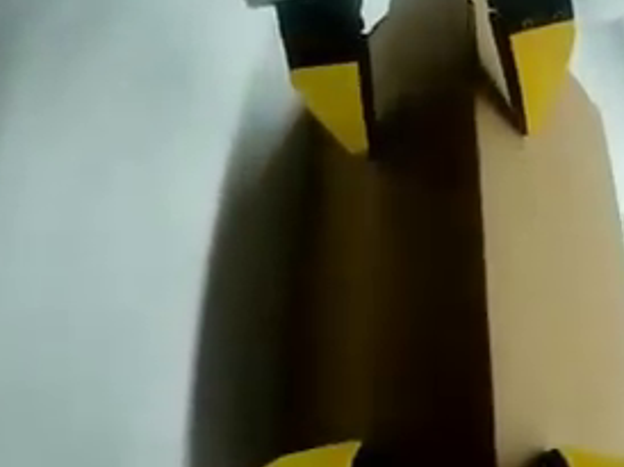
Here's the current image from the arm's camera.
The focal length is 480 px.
(1) The spot at pixel 326,5 vs the spot at pixel 317,372, which is nearer the lens?
Solution: the spot at pixel 326,5
(2) The spot at pixel 549,433 vs the spot at pixel 411,192, which is nearer the lens?
Solution: the spot at pixel 549,433
(3) The spot at pixel 217,51 vs the spot at pixel 477,194, which is nearer the lens?
Solution: the spot at pixel 477,194
(4) At what distance from the camera does the spot at pixel 395,324 appear?
Solution: 0.131 metres
(5) How far is the spot at pixel 217,51 away from the spot at pixel 317,372?
Solution: 0.174 metres
